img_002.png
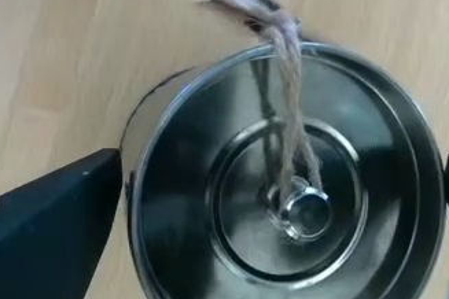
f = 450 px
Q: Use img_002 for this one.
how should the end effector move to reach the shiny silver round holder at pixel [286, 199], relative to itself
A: 0.0 cm right, then 0.2 cm down, then 0.9 cm back.
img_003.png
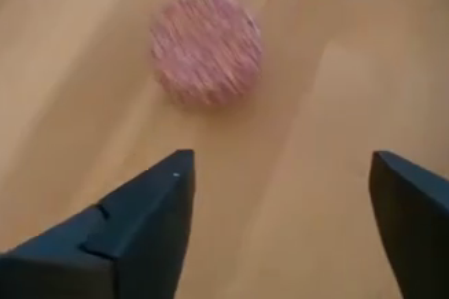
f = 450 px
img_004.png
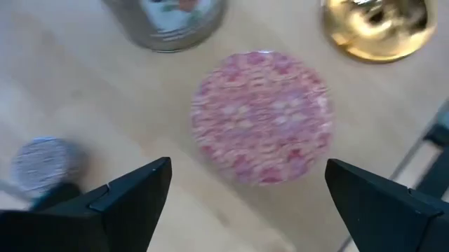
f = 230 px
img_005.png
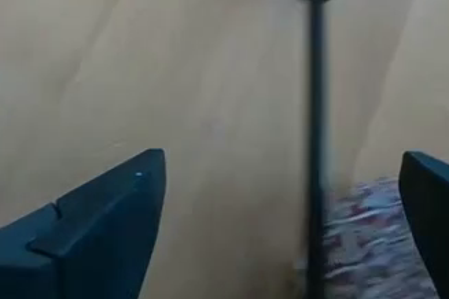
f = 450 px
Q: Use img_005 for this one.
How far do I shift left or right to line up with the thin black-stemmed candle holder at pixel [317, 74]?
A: 1.1 cm right.
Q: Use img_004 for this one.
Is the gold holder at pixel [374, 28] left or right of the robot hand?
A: Right.
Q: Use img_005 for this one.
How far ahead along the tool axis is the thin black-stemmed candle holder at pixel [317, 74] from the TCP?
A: 2.2 cm.
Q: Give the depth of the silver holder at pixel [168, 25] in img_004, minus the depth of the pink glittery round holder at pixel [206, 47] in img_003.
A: -11.3 cm.
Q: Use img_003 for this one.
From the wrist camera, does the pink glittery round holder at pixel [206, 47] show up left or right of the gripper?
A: Left.
